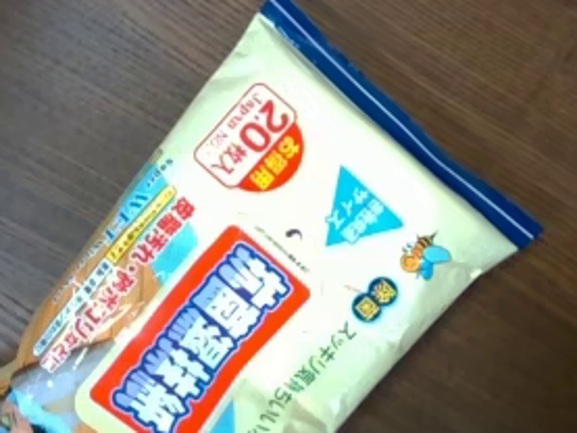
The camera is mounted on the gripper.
distance from camera to the spot at (473, 28): 27.3 centimetres.
depth to the spot at (369, 242): 25.6 centimetres.
the spot at (325, 82) z distance from camera: 25.8 centimetres.
dist the spot at (369, 242) to the spot at (361, 240): 0.3 centimetres.
viewer distance to the spot at (344, 361): 26.1 centimetres.
